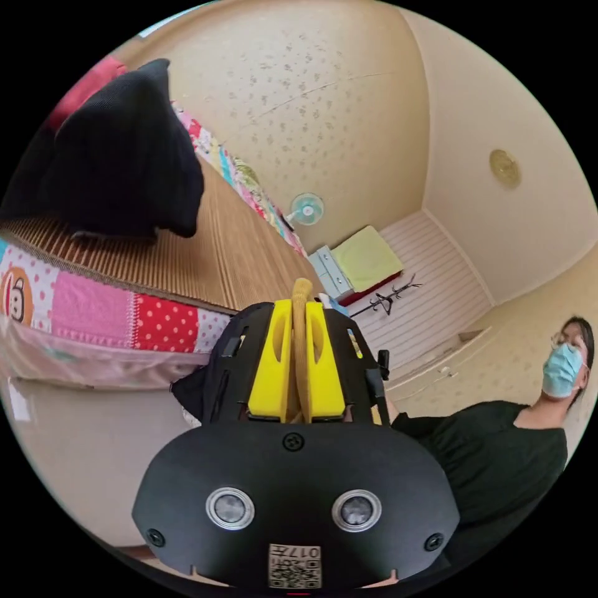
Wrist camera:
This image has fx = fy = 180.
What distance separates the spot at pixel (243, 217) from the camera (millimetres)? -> 736 millimetres
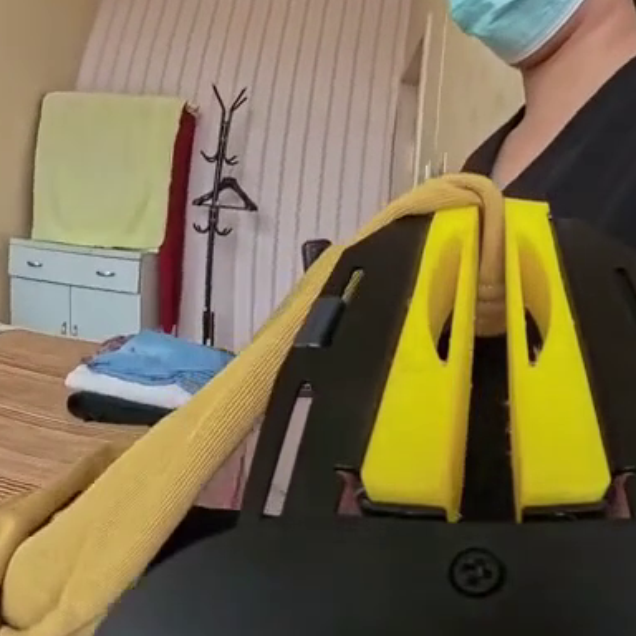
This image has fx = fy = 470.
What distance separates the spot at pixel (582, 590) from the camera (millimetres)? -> 46 millimetres
